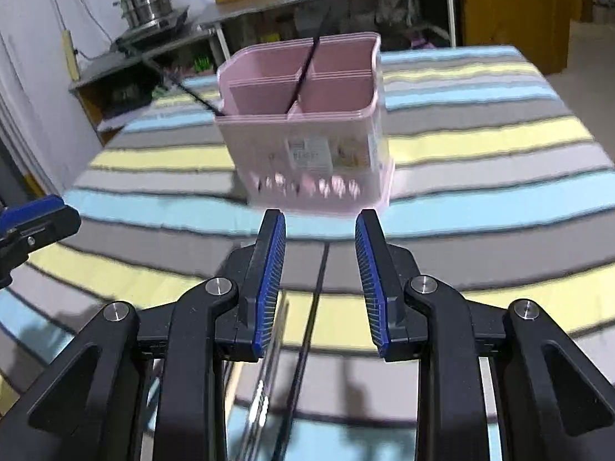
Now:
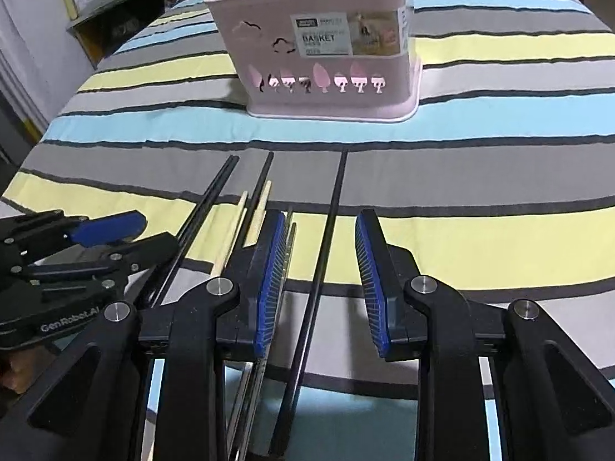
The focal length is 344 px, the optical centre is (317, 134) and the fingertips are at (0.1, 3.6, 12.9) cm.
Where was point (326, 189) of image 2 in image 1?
[312, 274]
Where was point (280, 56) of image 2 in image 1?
[275, 166]
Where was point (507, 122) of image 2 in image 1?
[461, 217]
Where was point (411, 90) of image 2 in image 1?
[383, 190]
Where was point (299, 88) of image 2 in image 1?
[290, 191]
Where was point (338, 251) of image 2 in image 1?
[323, 322]
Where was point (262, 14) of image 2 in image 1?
[260, 135]
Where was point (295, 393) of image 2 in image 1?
[294, 425]
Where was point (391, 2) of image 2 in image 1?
[363, 131]
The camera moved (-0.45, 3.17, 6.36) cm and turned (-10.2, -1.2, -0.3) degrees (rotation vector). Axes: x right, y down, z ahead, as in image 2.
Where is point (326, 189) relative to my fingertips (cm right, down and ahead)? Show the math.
In image 1: (312, 274)
Lens distortion: too large to triangulate
Depth ≈ 22.1 cm
Right of the camera = (x - centre x) * depth / focal length = (326 - 317) * 22.1 / 344 = 0.6 cm
Down from the camera = (y - centre y) * depth / focal length = (189 - 134) * 22.1 / 344 = 3.5 cm
From the fingertips = (right, down, depth) - fingertips = (0.6, 3.5, 22.1) - (0.1, 3.6, 12.9) = (0.5, -0.1, 9.2) cm
Would the fingertips close on that exact spot? no
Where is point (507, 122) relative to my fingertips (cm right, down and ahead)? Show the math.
In image 1: (461, 217)
Lens distortion: too large to triangulate
Depth ≈ 22.0 cm
Right of the camera ≈ 13.7 cm
Down from the camera ≈ -0.9 cm
From the fingertips = (right, down, depth) - fingertips = (13.7, -0.9, 22.0) - (0.1, 3.6, 12.9) = (13.6, -4.5, 9.1) cm
Would the fingertips close on that exact spot? no
